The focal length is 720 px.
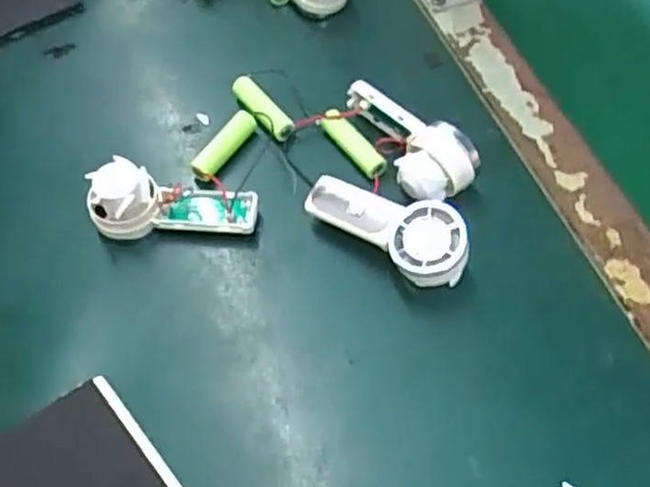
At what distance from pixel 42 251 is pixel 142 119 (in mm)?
116

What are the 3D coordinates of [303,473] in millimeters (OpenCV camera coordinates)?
(-10, 110, 343)

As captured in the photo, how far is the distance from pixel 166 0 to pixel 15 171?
17.6 centimetres

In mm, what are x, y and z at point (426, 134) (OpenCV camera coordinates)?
(58, -62, 409)

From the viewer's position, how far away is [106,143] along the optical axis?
1.540 ft

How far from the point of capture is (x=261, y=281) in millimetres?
401

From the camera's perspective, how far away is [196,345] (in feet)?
1.246

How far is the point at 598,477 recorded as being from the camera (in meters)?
0.337

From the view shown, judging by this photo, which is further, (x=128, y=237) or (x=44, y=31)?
(x=44, y=31)

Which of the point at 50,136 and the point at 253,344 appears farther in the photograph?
the point at 50,136

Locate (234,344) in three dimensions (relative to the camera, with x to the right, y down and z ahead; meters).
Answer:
(-0.048, 0.053, 0.380)

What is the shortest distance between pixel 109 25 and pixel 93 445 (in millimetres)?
314

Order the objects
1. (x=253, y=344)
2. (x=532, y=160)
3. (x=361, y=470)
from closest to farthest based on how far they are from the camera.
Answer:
(x=361, y=470)
(x=253, y=344)
(x=532, y=160)

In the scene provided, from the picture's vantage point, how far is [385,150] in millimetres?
427

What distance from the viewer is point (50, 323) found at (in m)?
0.389

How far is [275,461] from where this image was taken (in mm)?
346

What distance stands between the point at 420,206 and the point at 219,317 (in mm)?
124

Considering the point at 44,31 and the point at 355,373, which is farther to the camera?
the point at 44,31

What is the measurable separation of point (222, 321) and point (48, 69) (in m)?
0.252

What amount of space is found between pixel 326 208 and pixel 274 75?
12.6 cm

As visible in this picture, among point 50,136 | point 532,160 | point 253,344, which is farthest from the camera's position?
point 50,136

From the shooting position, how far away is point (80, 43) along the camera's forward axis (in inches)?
20.46

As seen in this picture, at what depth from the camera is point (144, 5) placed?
1.744 feet
